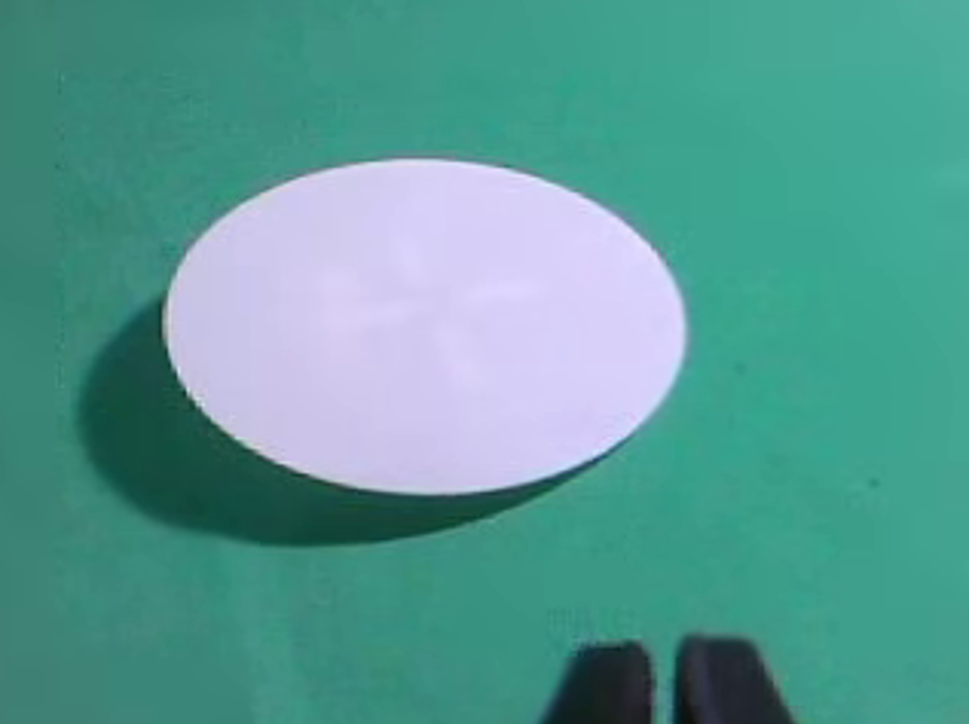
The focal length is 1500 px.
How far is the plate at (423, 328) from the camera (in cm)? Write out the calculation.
True span: about 11.8 cm
Opposite edges: (163, 326), (686, 326)
Apparent span = 686 - 163 = 523 px
Depth = focal length * true span / apparent span = 1500 * 11.8 / 523 = 33.8 cm
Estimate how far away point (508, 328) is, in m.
0.347
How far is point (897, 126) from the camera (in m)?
0.418
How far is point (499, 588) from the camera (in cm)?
29.4
